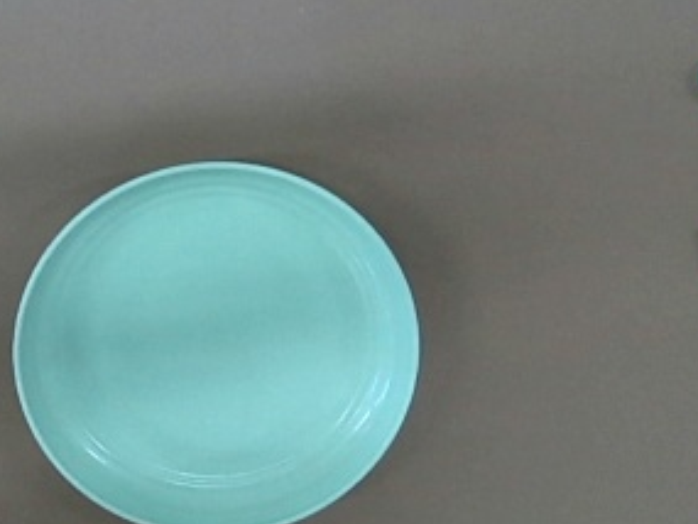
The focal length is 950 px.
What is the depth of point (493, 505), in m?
0.519
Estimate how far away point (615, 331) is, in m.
0.496
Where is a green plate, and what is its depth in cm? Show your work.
Location: (214, 351)
Opposite edges: (13, 348), (417, 348)
Size in pixels = 417 - 13 = 404 px
Real size ~ 19.6 cm
Distance = focal length * real size / size in pixels = 950 * 19.6 / 404 = 46.1 cm
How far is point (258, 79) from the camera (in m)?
0.451
